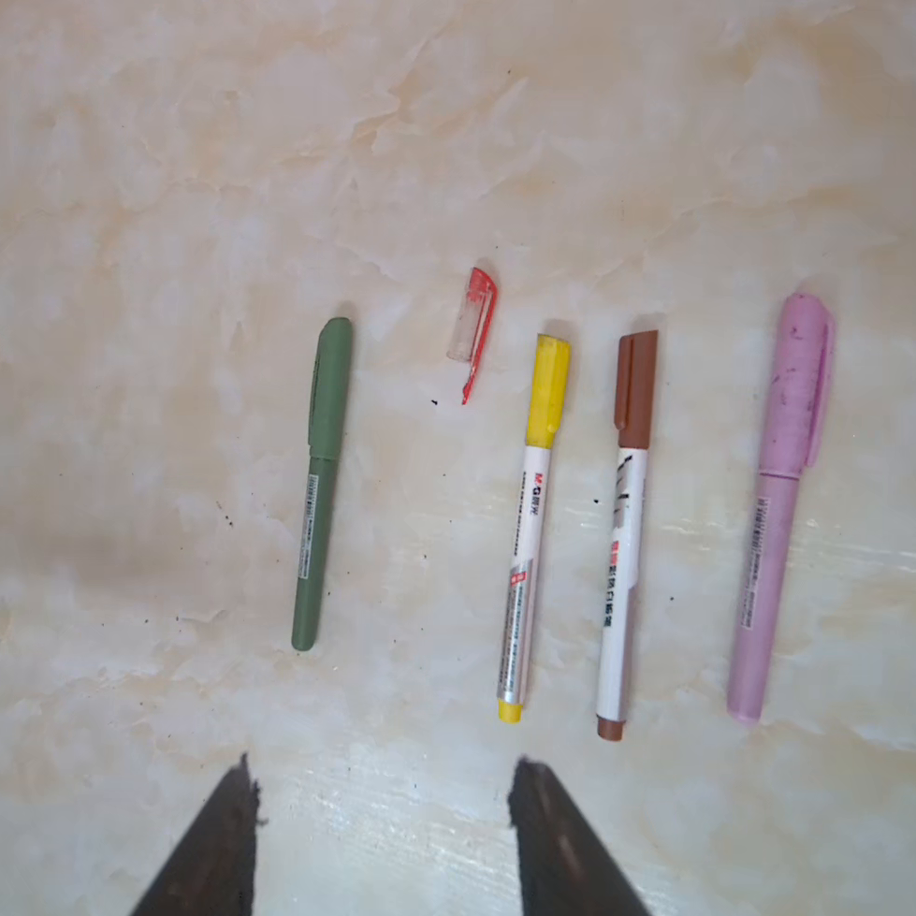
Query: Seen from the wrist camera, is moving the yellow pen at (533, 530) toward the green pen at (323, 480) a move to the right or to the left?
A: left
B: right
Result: A: left
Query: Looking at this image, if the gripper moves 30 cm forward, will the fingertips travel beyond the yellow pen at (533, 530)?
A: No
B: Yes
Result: B: Yes
